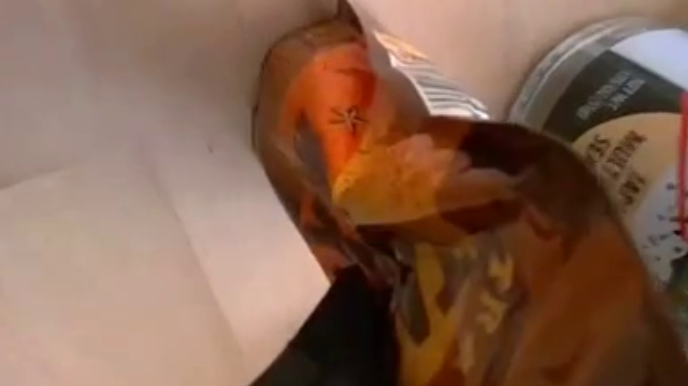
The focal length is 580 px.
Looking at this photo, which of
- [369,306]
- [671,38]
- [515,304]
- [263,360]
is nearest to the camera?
[515,304]

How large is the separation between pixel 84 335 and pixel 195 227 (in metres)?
0.049

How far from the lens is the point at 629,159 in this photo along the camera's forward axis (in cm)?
12.9

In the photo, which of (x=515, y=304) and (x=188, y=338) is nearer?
(x=515, y=304)

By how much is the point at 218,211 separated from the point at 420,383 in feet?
0.355

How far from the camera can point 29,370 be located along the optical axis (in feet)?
0.568

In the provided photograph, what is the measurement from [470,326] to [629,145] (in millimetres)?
88

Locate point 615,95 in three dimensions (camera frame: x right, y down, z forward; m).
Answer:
(0.064, -0.023, 0.139)

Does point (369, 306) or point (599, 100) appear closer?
point (369, 306)

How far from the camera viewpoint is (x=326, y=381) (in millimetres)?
65

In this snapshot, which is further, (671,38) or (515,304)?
(671,38)

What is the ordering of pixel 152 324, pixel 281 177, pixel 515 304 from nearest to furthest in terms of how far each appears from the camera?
pixel 515 304
pixel 281 177
pixel 152 324

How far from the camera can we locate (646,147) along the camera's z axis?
0.127 m

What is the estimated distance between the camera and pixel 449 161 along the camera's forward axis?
73 mm

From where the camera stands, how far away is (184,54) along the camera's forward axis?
0.137 meters

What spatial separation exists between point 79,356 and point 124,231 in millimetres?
48

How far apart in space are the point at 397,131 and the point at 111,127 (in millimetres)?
84

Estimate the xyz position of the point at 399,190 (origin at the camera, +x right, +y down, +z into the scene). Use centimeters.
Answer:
(0.7, 0.0, 7.9)

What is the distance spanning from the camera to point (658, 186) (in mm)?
122

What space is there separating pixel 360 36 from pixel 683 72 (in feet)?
0.241

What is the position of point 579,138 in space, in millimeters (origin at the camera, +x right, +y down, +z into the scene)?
(57, -13, 142)

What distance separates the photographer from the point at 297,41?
0.439 feet

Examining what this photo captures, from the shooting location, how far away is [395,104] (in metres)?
0.092
